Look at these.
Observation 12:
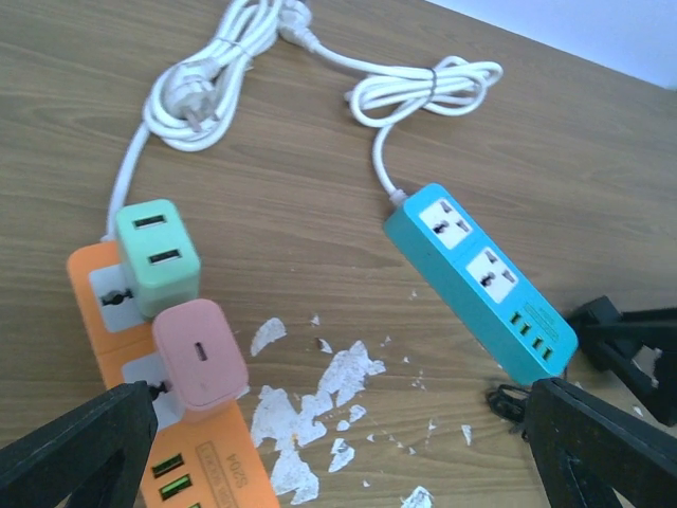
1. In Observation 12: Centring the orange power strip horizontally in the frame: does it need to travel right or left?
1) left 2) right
2)
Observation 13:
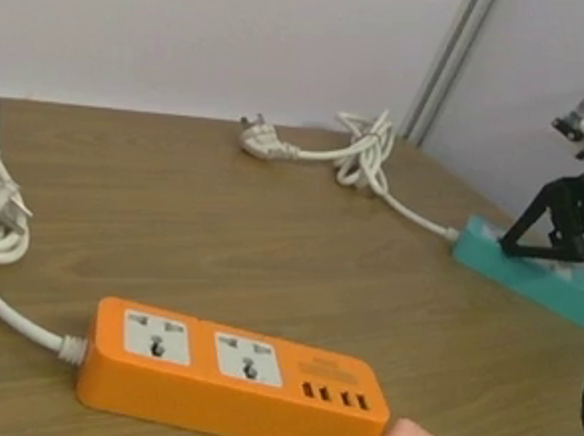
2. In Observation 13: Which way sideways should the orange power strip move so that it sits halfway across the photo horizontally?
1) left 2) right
2)
